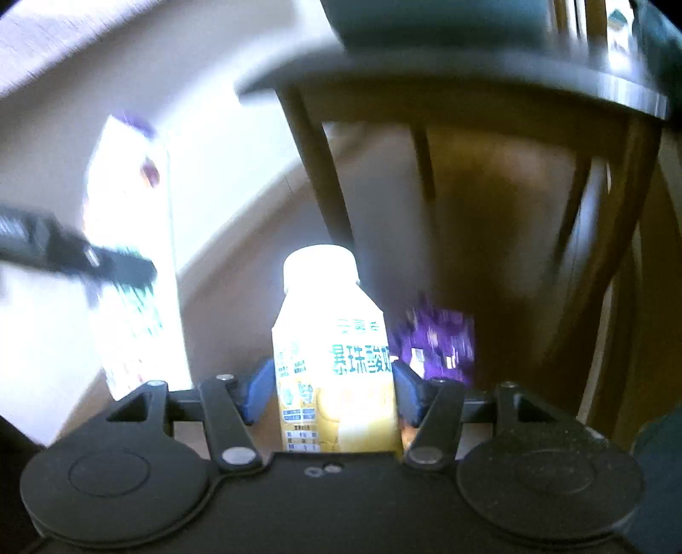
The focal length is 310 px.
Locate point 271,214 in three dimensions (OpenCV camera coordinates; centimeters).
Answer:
(-17.7, -20.7, 86.1)

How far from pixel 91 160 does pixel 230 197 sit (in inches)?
15.23

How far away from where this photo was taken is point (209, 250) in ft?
2.56

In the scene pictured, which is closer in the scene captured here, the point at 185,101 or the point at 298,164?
the point at 185,101

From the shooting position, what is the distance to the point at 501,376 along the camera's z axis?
44.7cm

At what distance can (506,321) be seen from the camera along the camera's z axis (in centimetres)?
49.7

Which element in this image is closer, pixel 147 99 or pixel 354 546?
pixel 354 546

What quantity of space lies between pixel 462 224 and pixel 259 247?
49.5 cm

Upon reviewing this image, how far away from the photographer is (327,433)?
10.4cm

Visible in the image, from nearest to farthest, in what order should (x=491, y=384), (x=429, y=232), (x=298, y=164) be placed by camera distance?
(x=491, y=384) < (x=429, y=232) < (x=298, y=164)

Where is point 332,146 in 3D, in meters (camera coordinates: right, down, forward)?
(-0.009, -0.469, 0.977)

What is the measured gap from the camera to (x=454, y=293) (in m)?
0.56

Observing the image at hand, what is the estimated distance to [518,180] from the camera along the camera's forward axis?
68.0cm

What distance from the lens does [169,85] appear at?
520 millimetres

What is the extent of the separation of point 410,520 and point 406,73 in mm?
268

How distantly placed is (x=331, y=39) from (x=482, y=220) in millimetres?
750

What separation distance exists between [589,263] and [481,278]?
0.843 ft

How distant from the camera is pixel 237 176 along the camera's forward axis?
769 millimetres

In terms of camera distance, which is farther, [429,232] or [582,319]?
[429,232]

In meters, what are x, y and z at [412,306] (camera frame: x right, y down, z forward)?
(0.143, 0.033, 0.571)

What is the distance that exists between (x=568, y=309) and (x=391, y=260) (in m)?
0.37

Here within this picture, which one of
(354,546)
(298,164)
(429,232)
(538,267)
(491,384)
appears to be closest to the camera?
(354,546)

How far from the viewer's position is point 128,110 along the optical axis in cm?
47.6
